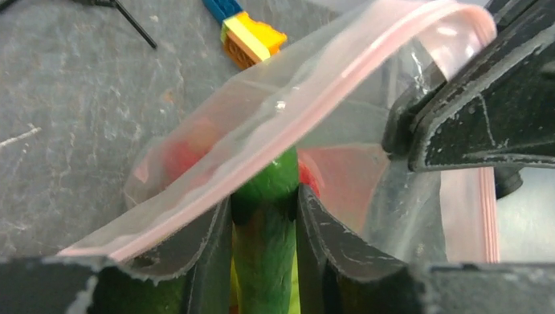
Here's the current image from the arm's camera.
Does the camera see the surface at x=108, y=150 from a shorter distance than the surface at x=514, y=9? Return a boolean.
false
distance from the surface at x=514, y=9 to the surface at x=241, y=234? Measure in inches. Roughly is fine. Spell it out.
four inches
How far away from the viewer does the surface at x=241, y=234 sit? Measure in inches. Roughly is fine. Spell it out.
five inches
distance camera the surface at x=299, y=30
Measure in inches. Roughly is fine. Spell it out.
twenty inches
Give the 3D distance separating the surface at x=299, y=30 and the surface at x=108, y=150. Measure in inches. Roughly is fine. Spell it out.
twelve inches
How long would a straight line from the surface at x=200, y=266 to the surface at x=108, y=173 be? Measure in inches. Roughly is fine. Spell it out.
twelve inches
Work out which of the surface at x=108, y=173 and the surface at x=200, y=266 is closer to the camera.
the surface at x=200, y=266
